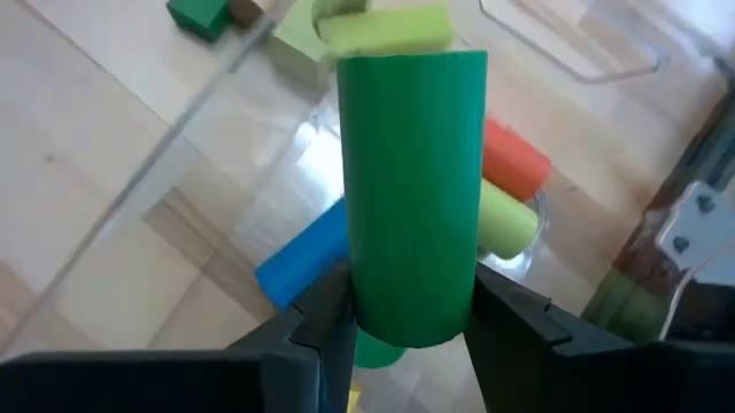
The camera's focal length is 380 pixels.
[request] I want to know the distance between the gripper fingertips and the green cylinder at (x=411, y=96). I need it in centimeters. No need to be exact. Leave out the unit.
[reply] 6
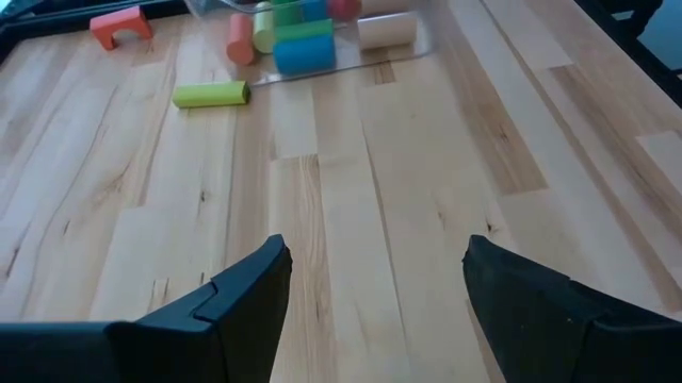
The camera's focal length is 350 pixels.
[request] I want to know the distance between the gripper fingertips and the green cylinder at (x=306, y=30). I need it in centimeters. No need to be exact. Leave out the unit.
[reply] 32
